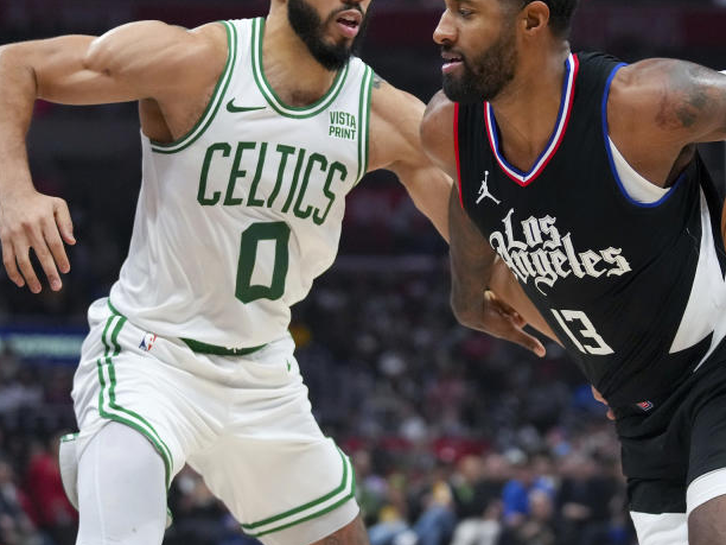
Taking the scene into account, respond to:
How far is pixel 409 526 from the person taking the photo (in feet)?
45.0

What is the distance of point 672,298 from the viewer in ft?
12.8

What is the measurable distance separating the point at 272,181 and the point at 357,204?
19839 mm

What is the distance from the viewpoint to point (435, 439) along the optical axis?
17.0 m

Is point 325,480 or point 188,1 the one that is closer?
point 325,480

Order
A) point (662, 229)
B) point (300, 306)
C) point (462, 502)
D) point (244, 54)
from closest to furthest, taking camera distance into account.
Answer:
1. point (662, 229)
2. point (244, 54)
3. point (462, 502)
4. point (300, 306)

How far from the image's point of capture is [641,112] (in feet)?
12.3

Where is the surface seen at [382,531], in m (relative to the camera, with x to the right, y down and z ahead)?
(0.19, 2.43, 13.57)

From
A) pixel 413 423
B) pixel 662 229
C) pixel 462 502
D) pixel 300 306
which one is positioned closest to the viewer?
pixel 662 229

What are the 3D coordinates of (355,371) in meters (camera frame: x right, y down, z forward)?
(-0.11, 1.40, 20.55)

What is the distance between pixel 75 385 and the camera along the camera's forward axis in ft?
14.8

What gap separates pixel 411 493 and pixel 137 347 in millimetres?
9776

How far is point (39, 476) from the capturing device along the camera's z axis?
1406cm

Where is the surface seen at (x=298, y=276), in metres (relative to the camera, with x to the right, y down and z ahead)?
(-0.20, 0.01, 4.59)

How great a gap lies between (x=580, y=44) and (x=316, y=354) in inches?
317

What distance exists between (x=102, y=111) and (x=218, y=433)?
21.7 metres

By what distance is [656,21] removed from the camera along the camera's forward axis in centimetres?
2479

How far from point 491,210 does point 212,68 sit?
105cm

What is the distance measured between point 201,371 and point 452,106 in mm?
1108

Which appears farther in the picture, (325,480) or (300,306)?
(300,306)

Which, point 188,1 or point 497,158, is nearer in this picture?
point 497,158

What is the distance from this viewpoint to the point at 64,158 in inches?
993

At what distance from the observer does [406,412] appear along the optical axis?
1872 cm
